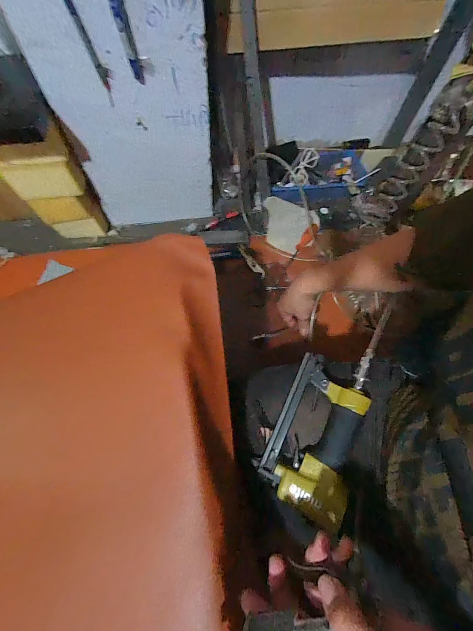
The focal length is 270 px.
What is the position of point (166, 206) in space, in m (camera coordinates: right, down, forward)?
(-0.211, -0.329, 0.795)

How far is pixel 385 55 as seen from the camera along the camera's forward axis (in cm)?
70.3

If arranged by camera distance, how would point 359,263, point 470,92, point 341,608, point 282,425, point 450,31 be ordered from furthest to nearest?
point 450,31
point 470,92
point 359,263
point 282,425
point 341,608

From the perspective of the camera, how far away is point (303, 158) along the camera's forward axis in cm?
87.6

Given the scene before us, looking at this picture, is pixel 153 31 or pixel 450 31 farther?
pixel 450 31

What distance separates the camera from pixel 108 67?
1.605 ft

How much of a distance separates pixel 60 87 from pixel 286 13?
0.496 meters

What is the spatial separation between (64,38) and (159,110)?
0.178m

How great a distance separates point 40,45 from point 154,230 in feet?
1.445

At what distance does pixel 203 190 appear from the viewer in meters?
0.767

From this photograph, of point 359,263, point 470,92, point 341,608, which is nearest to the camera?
point 341,608

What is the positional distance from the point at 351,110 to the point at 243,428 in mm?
968

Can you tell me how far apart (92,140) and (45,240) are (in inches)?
13.79

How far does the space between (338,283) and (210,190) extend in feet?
1.650

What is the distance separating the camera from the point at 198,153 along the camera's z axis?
2.186ft

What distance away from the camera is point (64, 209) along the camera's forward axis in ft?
2.239

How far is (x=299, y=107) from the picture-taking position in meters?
0.787

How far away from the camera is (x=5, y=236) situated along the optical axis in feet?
2.462

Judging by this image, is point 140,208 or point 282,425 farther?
point 140,208

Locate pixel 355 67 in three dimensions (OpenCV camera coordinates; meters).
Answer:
(0.325, -0.677, 0.725)

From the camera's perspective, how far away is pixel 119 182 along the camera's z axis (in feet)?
2.299

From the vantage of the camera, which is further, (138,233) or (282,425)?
(138,233)

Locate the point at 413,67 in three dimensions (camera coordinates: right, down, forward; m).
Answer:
(0.489, -0.688, 0.736)
